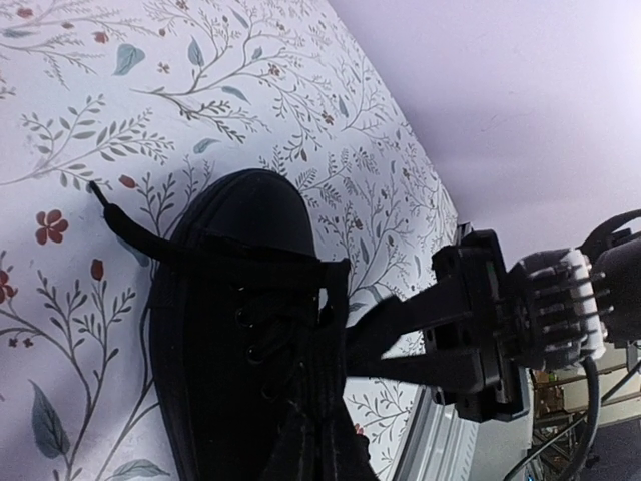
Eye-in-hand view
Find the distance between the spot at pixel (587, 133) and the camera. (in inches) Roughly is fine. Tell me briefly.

I'd say 18 inches.

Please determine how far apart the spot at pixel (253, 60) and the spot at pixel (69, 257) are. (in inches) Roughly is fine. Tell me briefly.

Best guess: 9 inches.

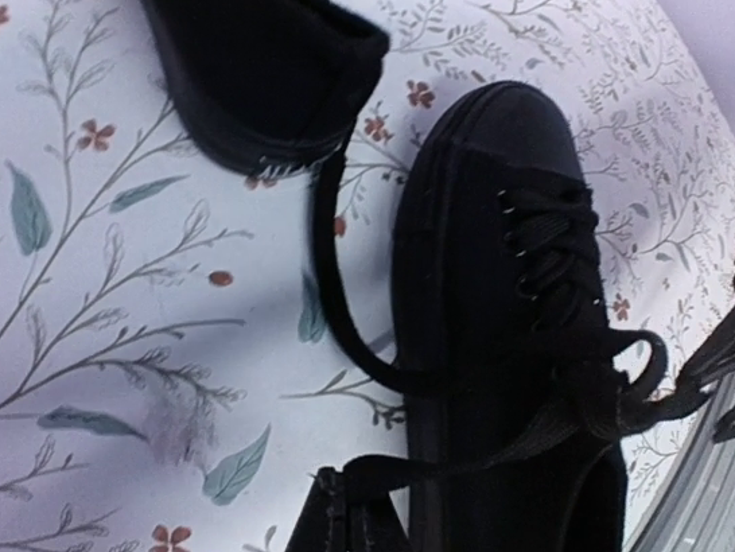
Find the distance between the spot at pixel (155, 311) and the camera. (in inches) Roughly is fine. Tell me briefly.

I'd say 5 inches.

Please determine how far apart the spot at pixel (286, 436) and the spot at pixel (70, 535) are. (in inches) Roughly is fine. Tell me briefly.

Best guess: 3 inches.

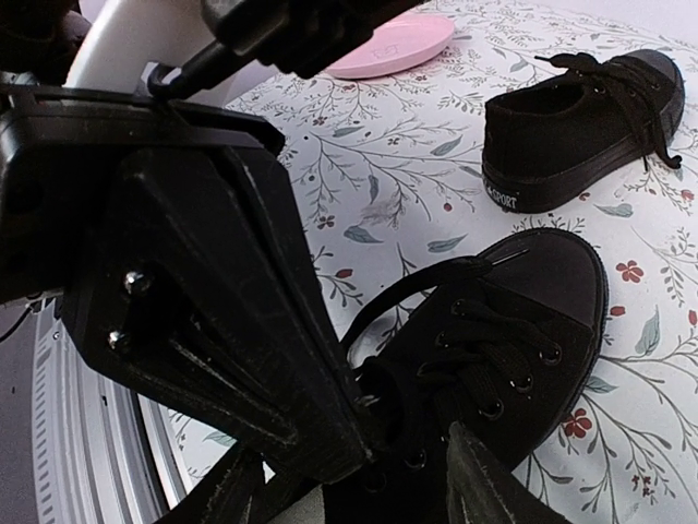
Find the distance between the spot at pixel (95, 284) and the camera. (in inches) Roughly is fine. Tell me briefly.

I'd say 3 inches.

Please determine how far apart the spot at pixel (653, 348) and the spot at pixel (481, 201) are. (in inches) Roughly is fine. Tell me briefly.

Best guess: 6 inches.

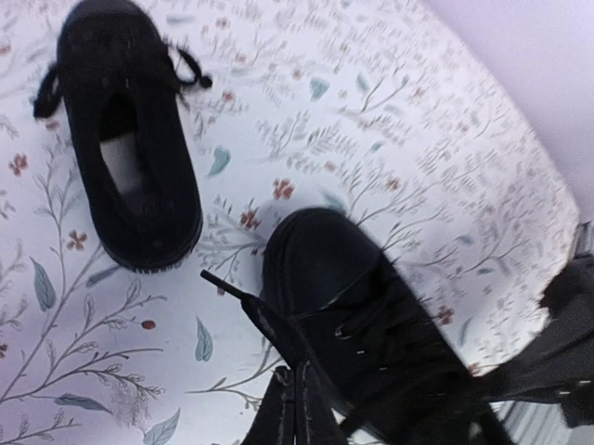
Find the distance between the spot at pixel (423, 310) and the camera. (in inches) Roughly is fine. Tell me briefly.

I'd say 7 inches.

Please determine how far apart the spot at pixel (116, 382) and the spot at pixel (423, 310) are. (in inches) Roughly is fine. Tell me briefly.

Best guess: 7 inches.

